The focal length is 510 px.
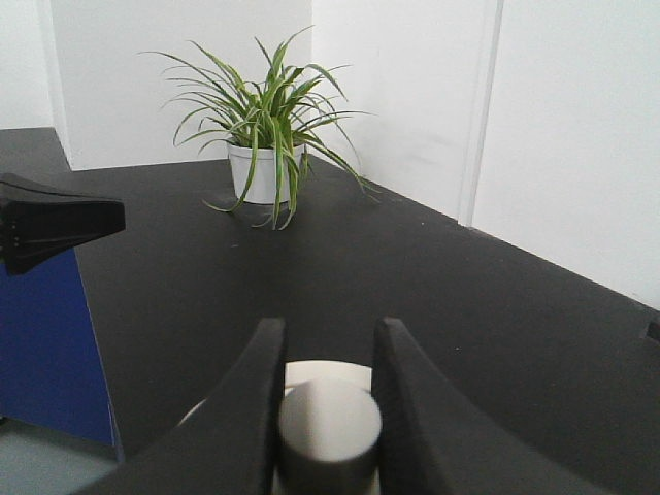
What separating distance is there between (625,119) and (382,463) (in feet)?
2.674

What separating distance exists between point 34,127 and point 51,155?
1.494 ft

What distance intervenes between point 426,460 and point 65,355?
1378 millimetres

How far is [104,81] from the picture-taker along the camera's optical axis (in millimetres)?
1278

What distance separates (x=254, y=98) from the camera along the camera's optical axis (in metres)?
1.105

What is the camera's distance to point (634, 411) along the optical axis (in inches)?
22.10

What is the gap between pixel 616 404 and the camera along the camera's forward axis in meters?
0.573

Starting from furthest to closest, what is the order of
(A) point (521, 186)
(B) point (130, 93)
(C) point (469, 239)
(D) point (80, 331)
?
(B) point (130, 93) → (D) point (80, 331) → (C) point (469, 239) → (A) point (521, 186)

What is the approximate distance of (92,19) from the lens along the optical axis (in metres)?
1.219

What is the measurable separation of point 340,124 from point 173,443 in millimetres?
1442

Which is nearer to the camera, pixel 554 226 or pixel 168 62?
pixel 554 226

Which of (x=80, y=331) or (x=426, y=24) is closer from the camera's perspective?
(x=426, y=24)

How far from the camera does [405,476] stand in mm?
78

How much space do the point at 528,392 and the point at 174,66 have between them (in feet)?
3.826

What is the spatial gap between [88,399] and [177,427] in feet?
4.591

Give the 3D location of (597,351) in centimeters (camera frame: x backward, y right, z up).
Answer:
(-67.2, 35.5, -15.7)

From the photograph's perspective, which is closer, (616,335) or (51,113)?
(616,335)

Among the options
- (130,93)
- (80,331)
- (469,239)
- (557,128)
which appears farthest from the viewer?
(130,93)

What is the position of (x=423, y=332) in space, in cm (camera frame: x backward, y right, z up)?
(-69.9, 13.2, -13.9)

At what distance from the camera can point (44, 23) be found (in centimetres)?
137.3

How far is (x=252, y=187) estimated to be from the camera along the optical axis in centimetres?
110.6

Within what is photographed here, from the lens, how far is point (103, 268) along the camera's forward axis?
0.807 metres

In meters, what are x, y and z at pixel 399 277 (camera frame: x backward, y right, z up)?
(-0.861, 0.122, -0.079)
